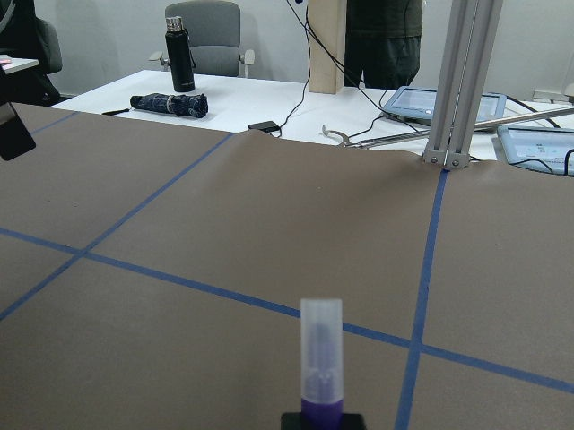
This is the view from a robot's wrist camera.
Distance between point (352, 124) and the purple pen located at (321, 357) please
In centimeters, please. About 100.5 cm apart.
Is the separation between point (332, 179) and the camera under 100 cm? yep
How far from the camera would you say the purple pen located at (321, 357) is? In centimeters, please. The camera is 16.0 cm from the purple pen located at (321, 357).
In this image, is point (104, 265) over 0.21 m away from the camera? yep
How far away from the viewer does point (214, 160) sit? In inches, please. About 28.2 in.
